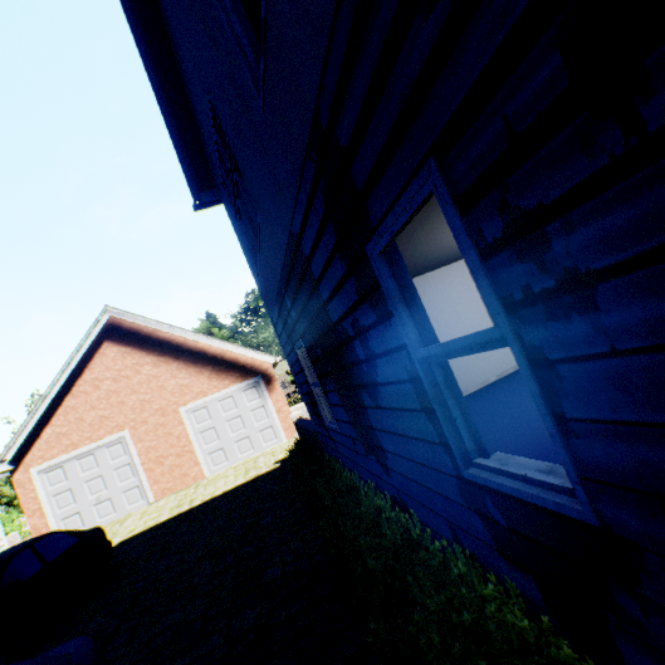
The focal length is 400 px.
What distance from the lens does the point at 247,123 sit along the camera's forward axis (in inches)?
175

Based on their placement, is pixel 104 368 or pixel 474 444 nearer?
pixel 474 444

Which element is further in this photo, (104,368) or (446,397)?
(104,368)

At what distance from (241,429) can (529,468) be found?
52.5ft

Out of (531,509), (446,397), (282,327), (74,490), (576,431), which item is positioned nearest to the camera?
(576,431)

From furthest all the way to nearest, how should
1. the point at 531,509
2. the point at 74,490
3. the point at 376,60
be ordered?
1. the point at 74,490
2. the point at 531,509
3. the point at 376,60

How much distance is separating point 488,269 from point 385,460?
3.17m

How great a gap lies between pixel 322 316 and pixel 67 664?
11.5 feet

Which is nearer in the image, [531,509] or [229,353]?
[531,509]

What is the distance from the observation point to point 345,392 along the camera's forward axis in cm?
477

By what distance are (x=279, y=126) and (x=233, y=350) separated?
14218mm

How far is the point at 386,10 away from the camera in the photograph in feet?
5.17

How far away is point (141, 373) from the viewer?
54.5 feet

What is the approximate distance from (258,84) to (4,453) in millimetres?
16980

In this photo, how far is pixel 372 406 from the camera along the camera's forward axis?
156 inches

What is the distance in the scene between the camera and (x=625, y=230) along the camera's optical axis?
1011 millimetres

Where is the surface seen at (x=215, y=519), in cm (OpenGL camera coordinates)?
(-301, -485, -1053)

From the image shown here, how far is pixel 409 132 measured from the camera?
68.1 inches

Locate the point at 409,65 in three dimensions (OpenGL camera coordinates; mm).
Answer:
(303, 1046, -1570)

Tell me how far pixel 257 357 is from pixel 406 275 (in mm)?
14932

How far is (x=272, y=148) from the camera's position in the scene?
3.88 m

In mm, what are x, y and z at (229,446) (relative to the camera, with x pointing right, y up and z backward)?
(-4242, -4738, -16816)

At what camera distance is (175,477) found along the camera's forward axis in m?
16.2
